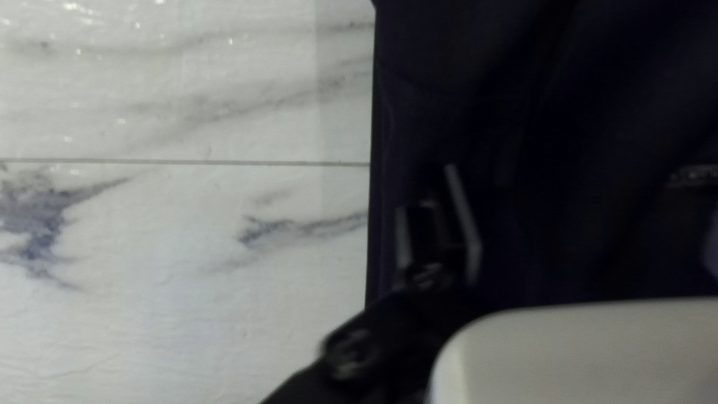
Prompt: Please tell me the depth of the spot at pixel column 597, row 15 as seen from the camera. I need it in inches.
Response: The camera is 5.8 in from the spot at pixel column 597, row 15.

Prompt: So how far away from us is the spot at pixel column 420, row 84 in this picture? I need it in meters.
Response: 0.148 m, roughly.

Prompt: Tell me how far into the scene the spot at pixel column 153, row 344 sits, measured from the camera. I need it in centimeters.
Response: The depth is 23.1 cm.

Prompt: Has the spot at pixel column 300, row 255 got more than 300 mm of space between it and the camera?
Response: no

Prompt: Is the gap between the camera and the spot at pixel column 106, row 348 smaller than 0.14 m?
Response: no

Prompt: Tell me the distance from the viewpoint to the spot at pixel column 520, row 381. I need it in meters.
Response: About 0.071 m.

